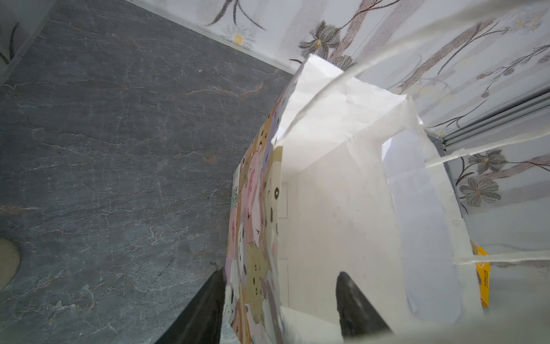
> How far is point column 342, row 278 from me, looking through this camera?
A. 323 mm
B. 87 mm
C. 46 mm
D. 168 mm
B.
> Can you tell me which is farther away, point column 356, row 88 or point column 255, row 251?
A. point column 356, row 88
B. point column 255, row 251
A.
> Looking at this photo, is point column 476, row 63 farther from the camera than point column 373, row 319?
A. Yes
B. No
A.
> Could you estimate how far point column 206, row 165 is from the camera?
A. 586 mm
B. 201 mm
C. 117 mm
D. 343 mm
D.
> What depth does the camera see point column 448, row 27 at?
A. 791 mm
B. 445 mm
B.
